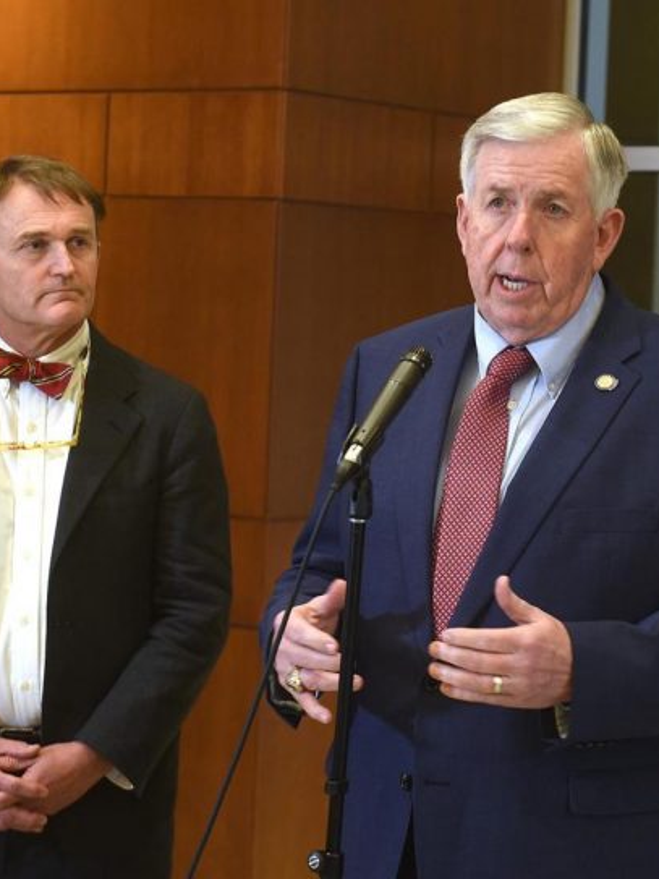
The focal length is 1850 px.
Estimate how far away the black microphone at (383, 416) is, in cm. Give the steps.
Edge pixels: (422, 347), (336, 485)
Real size across the line of sight ≈ 21.2 cm
Size in pixels = sqrt((422 - 336)^2 + (485 - 347)^2) = 163 px
Depth = focal length * real size / size in pixels = 1850 * 21.2 / 163 = 240.6 cm
